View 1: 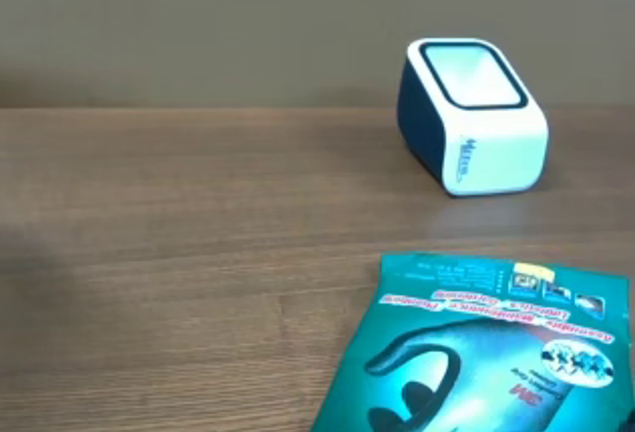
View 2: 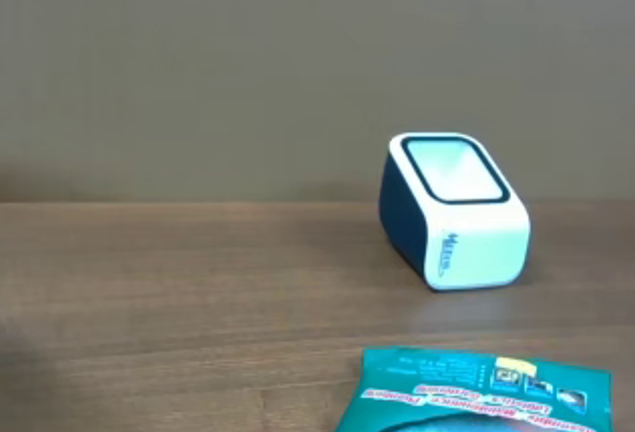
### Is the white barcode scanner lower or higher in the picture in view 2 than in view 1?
lower

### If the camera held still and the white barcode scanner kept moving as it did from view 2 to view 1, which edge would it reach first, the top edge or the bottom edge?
the top edge

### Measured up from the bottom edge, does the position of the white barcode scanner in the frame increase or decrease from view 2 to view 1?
increase

